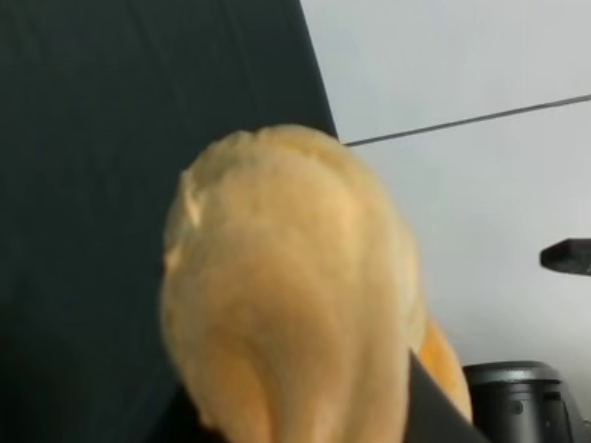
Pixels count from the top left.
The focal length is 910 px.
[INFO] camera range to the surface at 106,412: 346 mm
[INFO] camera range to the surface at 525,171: 636 mm
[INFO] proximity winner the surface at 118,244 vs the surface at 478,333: the surface at 118,244
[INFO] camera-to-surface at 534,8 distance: 587 mm
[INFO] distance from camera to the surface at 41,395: 311 mm
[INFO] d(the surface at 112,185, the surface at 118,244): 23 mm
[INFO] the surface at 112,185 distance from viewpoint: 357 mm
